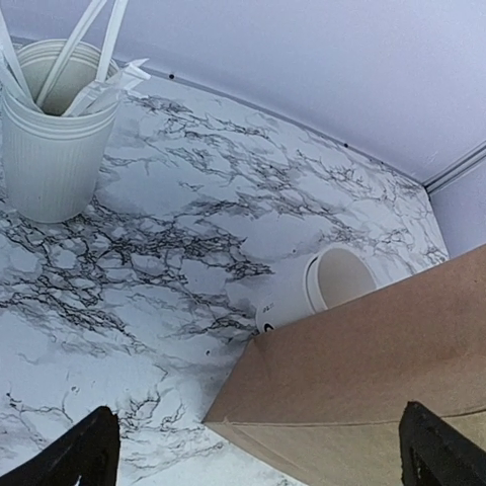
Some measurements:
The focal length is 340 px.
Does dragging the lidless white cup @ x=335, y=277 rightward take it away from the middle of the image?
Answer: yes
Where should a text box go to avoid covering the lidless white cup, left or right?
Answer: left
Rotating the image by a full turn, which half holds the brown paper bag @ x=468, y=338, right or left?
Answer: right
